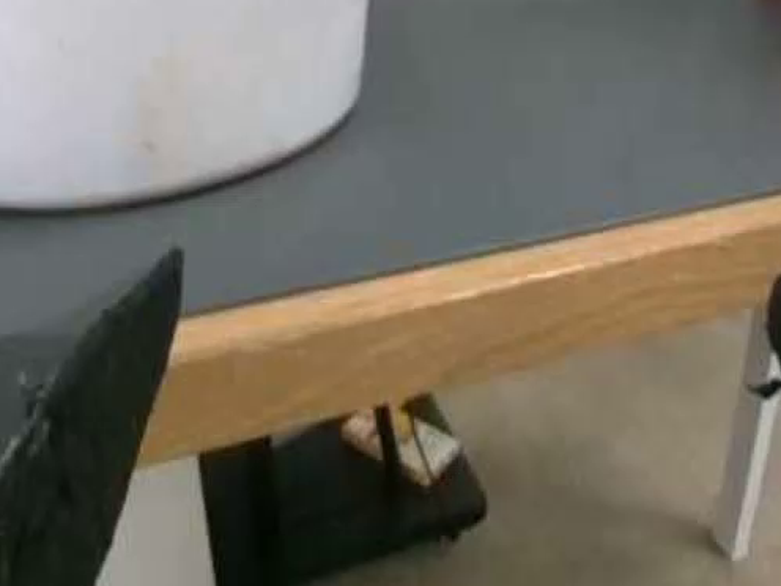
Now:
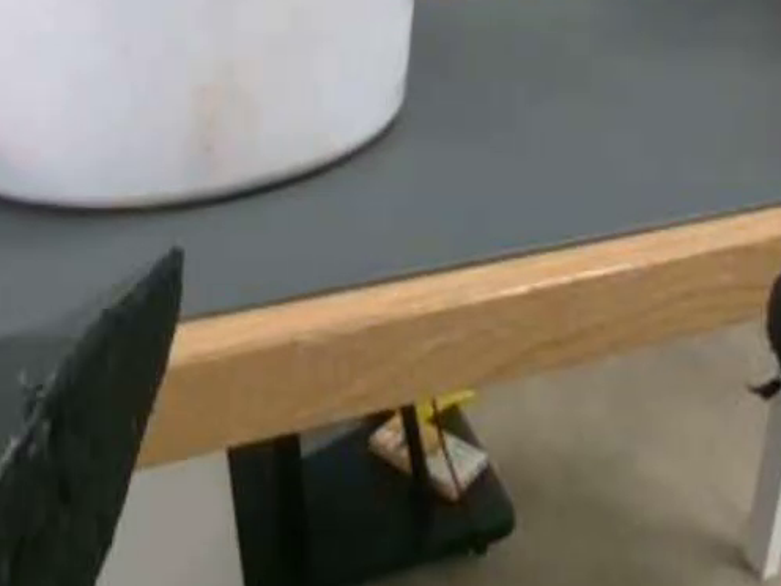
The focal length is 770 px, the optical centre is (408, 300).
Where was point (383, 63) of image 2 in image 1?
[336, 57]
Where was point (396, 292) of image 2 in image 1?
[343, 295]
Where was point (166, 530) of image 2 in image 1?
[134, 524]
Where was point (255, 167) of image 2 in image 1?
[203, 166]
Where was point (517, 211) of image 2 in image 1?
[471, 210]
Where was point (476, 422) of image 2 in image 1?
[448, 410]
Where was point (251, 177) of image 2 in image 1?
[198, 175]
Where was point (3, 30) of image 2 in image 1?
out of view
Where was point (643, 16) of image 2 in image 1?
[606, 5]
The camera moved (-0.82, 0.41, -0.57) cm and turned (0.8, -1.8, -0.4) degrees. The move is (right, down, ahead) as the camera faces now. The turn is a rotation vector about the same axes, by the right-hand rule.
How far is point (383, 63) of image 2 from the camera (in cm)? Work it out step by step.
Match in image 1: (336, 57)
Lens distortion: small, but non-square pixels can throw off triangulation
Depth ≈ 30.7 cm
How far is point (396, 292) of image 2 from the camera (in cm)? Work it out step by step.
Match in image 1: (343, 295)
Lens distortion: small
Corrected for the turn = (343, 295) rotated by (-0.8, 1.8, 0.4) degrees = (367, 305)
Disparity in x = 367 - 396 = -29 px
Pixels from centre = 367 - 408 = -41 px
Depth = (focal length × move right - pixels from centre × move ahead) / disparity = (770 × (-0.82) - (-41) × (-0.57)) / (-29) = (-631.4 - 23.37) / (-29) = -654.77 / (-29) = 22.6 cm
